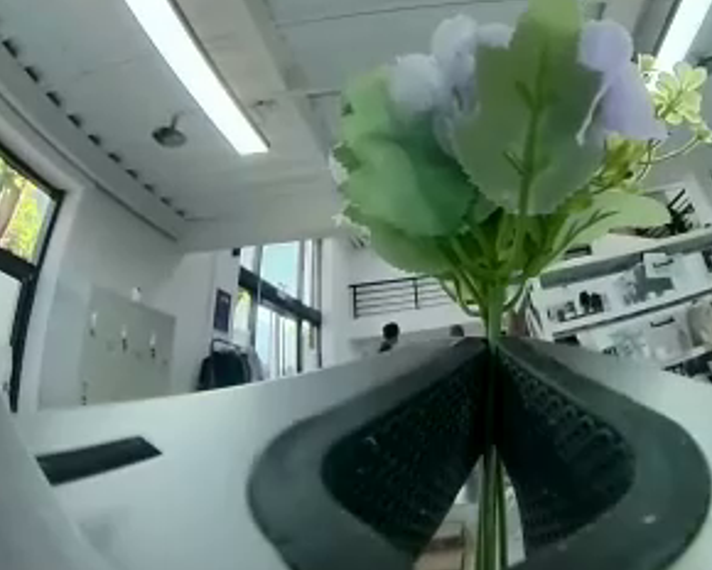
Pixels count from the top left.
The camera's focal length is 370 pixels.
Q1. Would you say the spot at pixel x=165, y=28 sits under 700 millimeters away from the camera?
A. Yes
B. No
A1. B

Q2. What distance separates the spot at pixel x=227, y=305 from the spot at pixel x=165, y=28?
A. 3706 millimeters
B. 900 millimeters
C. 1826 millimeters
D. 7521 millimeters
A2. A

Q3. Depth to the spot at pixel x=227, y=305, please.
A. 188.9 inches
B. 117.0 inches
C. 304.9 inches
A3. A

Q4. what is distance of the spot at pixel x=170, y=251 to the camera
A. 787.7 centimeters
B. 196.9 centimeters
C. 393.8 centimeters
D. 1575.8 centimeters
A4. C

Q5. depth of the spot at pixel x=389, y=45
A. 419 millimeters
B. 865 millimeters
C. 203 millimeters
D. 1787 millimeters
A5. D

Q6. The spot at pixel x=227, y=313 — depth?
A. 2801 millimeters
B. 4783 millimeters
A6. B

